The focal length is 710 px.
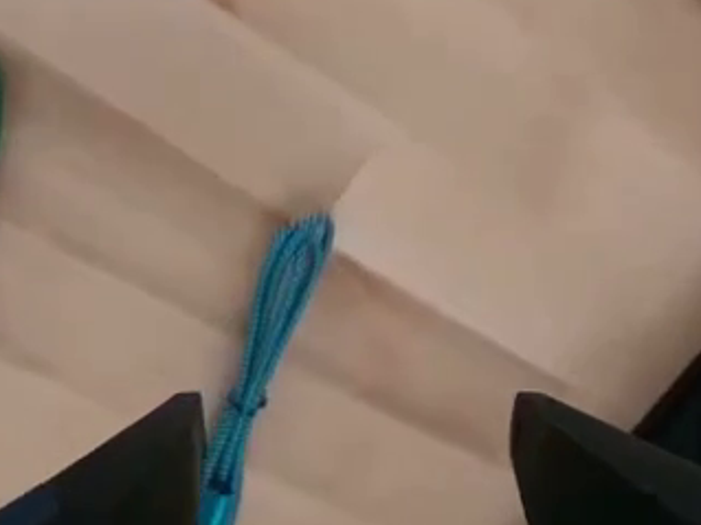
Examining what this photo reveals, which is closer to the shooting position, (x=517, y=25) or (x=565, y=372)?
(x=517, y=25)

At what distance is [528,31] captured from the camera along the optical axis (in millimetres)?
231

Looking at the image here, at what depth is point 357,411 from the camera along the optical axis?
27.0 cm

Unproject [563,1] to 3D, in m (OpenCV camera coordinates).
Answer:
(0.066, -0.081, 0.230)

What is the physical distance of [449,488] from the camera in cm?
29.2

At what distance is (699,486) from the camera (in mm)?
76

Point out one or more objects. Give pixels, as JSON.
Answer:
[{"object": "teal cable", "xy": [260, 392]}]

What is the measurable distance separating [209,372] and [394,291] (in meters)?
0.07

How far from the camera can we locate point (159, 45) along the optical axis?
0.692 ft

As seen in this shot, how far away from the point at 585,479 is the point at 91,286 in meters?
0.19

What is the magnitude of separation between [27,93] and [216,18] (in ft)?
0.20

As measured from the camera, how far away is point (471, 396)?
0.909ft

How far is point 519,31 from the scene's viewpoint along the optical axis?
0.23 metres

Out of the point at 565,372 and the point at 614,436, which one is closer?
the point at 614,436

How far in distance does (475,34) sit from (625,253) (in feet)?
0.33

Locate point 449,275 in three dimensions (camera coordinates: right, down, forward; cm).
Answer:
(3.4, 0.5, 25.6)

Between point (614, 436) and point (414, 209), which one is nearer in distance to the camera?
point (614, 436)

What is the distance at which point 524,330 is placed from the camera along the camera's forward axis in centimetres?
27.0
